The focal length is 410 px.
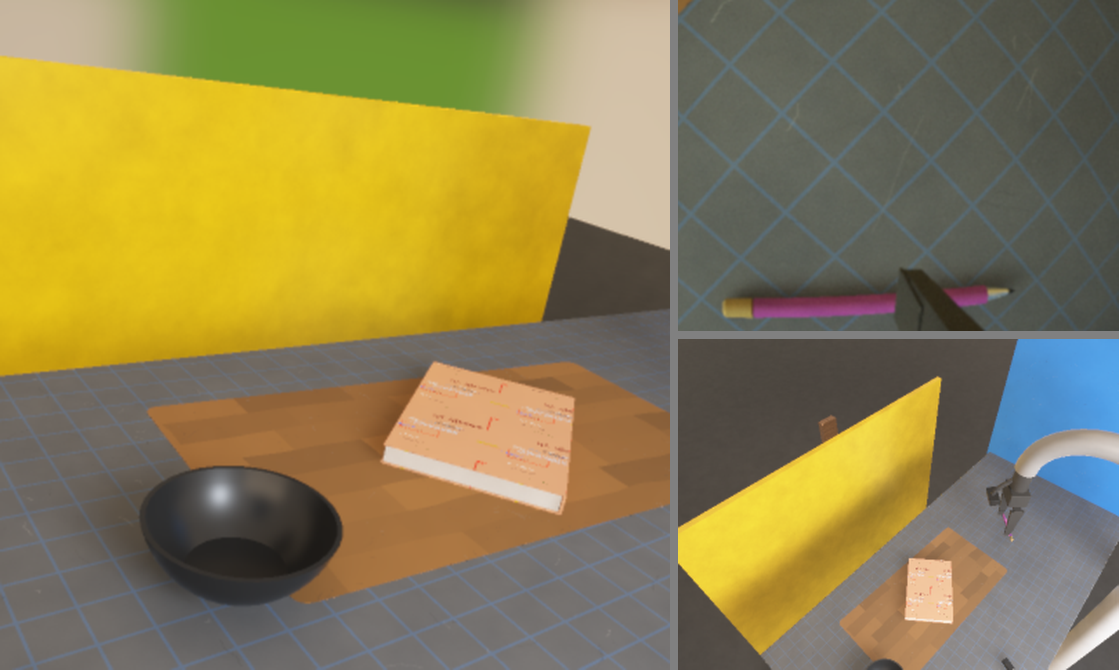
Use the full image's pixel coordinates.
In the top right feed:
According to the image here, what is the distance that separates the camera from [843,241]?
0.174 m

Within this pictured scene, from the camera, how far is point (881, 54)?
164mm

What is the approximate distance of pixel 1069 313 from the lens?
0.693 ft

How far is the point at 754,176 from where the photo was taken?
0.526 feet

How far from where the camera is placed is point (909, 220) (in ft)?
0.586

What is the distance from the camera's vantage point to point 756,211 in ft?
0.534

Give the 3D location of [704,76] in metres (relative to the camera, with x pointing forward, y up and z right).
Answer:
(0.149, 0.037, -0.077)

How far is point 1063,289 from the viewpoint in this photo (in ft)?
0.677

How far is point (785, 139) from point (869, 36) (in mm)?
55

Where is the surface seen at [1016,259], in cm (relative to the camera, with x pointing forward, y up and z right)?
(19.5, -4.6, 5.9)

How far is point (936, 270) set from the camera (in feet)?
0.611

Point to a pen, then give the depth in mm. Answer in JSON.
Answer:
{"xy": [845, 304], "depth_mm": 171}
